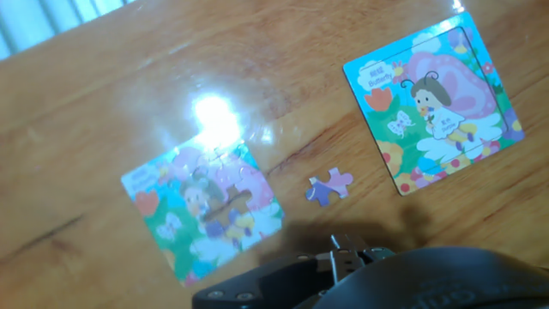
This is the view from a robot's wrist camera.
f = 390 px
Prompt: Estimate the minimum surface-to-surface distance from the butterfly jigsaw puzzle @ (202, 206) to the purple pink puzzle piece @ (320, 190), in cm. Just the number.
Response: 2.8

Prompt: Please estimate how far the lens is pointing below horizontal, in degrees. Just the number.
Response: 85

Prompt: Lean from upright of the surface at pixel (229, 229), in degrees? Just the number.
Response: 90

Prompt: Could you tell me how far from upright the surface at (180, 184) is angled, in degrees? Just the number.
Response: 90

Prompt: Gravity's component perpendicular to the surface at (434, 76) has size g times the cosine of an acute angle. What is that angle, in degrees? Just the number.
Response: 1

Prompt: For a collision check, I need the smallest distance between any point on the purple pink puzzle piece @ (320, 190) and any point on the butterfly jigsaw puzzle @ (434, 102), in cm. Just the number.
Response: 3.7

